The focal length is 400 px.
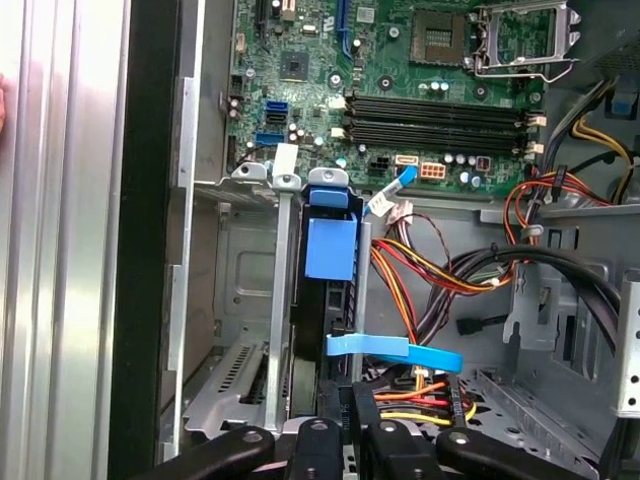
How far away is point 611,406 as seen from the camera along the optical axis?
0.18 metres

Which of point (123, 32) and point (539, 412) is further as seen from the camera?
point (123, 32)

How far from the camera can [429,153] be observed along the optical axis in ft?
1.04

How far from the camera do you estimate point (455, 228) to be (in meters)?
0.33

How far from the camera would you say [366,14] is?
31.5 cm

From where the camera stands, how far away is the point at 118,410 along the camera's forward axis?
16.0cm

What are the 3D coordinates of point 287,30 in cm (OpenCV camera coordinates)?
(-2.5, -16.3, 31.4)

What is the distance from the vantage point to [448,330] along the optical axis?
1.108 feet

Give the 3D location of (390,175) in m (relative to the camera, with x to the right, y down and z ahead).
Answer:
(0.056, -0.051, 0.317)

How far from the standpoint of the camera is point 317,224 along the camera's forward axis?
0.18 m

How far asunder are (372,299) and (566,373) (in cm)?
14.5

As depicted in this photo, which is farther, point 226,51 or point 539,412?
point 226,51

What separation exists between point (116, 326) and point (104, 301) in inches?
8.02

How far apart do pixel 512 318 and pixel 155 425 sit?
0.771 ft

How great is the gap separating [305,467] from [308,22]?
316mm

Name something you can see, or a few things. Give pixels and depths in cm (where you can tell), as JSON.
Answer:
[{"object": "disk", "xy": [329, 247], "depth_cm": 17.6}, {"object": "blue flat cable", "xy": [396, 350]}, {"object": "drive cage", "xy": [249, 300], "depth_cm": 33.3}]

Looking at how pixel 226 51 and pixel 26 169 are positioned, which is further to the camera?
pixel 26 169

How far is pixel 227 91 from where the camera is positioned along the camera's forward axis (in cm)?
31.0
